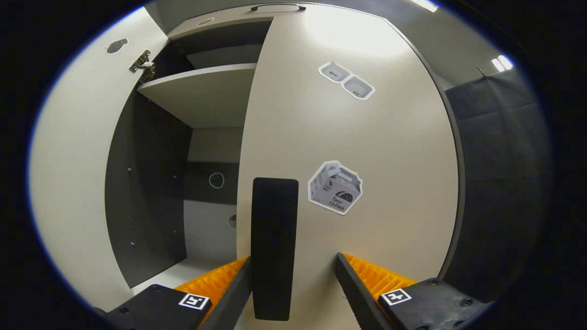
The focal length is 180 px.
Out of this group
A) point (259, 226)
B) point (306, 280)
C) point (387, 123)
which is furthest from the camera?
point (387, 123)

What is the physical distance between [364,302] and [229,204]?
1.282 ft

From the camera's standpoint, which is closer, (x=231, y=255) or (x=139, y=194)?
(x=139, y=194)

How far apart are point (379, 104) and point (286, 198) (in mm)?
150

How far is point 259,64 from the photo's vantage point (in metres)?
0.170

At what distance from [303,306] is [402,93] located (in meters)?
0.297

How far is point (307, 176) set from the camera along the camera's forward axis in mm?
149

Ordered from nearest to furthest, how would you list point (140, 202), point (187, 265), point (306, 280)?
point (306, 280), point (140, 202), point (187, 265)

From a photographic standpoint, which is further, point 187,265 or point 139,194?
point 187,265

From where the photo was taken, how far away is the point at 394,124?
0.530 ft

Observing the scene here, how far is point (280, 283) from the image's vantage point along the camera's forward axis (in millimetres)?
100

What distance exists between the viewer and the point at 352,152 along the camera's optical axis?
15.4 cm

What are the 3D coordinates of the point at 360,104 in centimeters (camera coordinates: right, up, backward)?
(6.9, 7.1, -16.3)

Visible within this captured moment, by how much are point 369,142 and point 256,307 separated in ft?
0.647

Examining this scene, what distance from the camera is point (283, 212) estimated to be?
10.9 cm

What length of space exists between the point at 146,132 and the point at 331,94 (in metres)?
0.338

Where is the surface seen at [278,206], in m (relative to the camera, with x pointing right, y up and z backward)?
(-0.009, -0.030, -0.110)

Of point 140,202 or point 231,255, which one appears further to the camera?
point 231,255

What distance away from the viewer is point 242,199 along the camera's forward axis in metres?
0.142

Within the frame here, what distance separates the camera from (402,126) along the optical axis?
0.162 metres

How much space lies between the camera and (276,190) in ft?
0.366

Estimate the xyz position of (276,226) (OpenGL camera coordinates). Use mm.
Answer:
(-11, -45, -107)

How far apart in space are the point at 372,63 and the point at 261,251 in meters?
0.262
